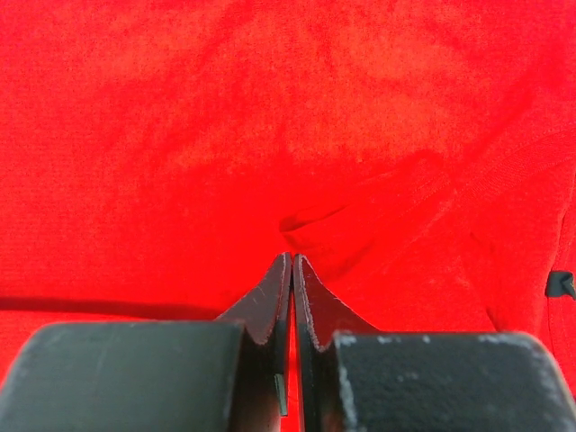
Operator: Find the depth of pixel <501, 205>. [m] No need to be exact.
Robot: roughly 0.21 meters
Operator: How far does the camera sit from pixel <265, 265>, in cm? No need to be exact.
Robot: roughly 22 centimeters
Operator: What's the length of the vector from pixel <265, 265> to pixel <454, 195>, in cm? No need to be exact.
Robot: roughly 12 centimeters
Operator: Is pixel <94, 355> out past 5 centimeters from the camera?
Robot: no
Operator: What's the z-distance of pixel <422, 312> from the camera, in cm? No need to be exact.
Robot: roughly 22 centimeters
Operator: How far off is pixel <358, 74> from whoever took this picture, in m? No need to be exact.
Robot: roughly 0.21 meters
